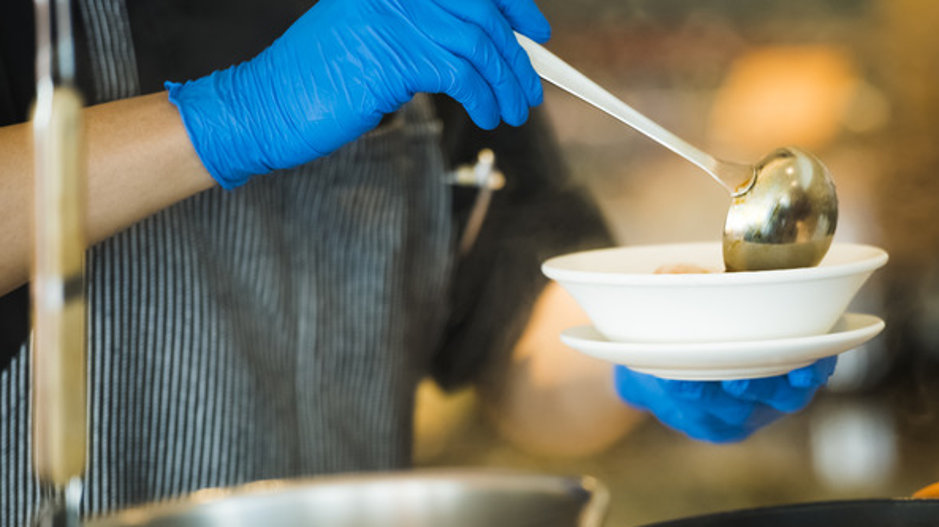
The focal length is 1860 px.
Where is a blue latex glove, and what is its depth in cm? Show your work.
Pixel: (722, 401)
Opposite edges: (623, 399), (825, 382)
Size in the image = √((825 - 623)² + (399 - 382)²) = 203 px
Physical size ≈ 12.3 cm
Depth = focal length × physical size / size in the image = 1860 × 12.3 / 203 = 112.7 cm
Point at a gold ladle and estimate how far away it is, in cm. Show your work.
Pixel: (757, 190)
Opposite edges: (517, 35), (830, 244)
Size in the image = √((830 - 517)² + (244 - 35)²) = 376 px
Physical size ≈ 20.3 cm
Depth = focal length × physical size / size in the image = 1860 × 20.3 / 376 = 100.4 cm
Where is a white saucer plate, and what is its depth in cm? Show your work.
Pixel: (724, 352)
Opposite edges: (569, 345), (882, 326)
Size in the image = √((882 - 569)² + (345 - 326)²) = 314 px
Physical size ≈ 15.5 cm
Depth = focal length × physical size / size in the image = 1860 × 15.5 / 314 = 91.8 cm
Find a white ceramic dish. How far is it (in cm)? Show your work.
Pixel: (708, 293)
Opposite edges: (547, 274), (854, 293)
Size in the image = √((854 - 547)² + (293 - 274)²) = 308 px
Physical size ≈ 15.1 cm
Depth = focal length × physical size / size in the image = 1860 × 15.1 / 308 = 91.2 cm
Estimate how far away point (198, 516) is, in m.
0.650
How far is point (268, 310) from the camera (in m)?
1.221
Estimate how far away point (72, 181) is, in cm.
59.8
